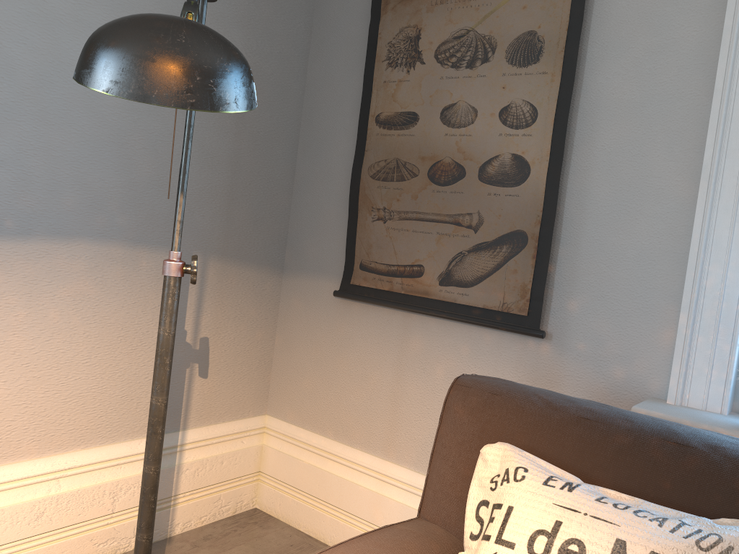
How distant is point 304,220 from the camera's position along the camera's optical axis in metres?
2.45

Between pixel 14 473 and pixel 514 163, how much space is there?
65.4 inches

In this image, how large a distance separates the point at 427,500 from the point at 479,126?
1.13 metres

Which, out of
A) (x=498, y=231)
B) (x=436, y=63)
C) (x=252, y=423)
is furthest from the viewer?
(x=252, y=423)

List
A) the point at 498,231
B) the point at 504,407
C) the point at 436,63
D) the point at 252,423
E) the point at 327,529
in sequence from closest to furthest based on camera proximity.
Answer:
the point at 504,407 < the point at 498,231 < the point at 436,63 < the point at 327,529 < the point at 252,423

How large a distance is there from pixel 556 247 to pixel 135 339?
1321 mm

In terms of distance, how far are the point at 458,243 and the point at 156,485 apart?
3.79 feet

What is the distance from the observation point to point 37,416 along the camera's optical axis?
71.3 inches

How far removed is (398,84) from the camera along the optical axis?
7.04 feet

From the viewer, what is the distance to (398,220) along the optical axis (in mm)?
2136

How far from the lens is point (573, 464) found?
1.17m

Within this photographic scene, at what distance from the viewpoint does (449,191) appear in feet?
6.61

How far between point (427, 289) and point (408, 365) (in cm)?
27

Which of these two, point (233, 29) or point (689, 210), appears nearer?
point (689, 210)

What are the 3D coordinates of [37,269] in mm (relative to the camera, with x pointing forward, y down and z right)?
(1757, -9, -910)

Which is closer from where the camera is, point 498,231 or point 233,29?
point 498,231

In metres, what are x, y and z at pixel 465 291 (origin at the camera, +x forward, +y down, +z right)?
(1.98, 0.06, 0.30)

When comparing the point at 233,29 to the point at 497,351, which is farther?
the point at 233,29

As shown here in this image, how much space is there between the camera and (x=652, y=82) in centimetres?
170

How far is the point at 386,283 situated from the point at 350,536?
0.88 m

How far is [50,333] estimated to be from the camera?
181 centimetres

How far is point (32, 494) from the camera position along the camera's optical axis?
5.90 feet

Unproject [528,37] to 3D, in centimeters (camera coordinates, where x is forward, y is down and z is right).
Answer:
(187, -69, 47)
